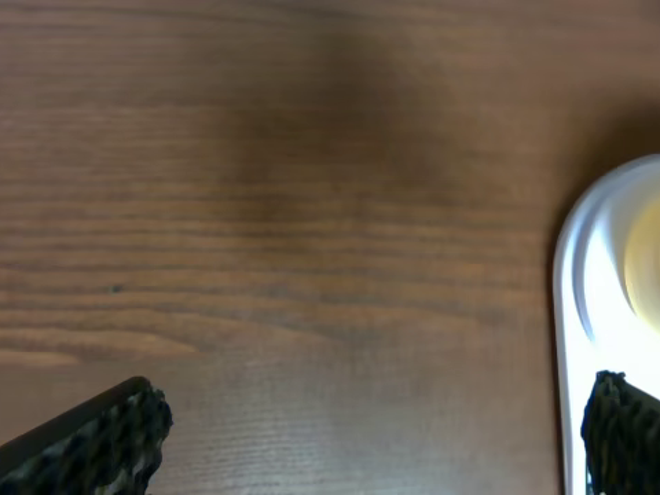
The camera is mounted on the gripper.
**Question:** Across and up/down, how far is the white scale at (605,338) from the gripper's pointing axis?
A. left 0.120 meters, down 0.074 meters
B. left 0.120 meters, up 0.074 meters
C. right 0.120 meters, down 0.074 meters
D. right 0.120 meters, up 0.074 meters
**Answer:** C. right 0.120 meters, down 0.074 meters

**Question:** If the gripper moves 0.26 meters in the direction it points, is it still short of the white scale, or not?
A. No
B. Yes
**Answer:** A. No

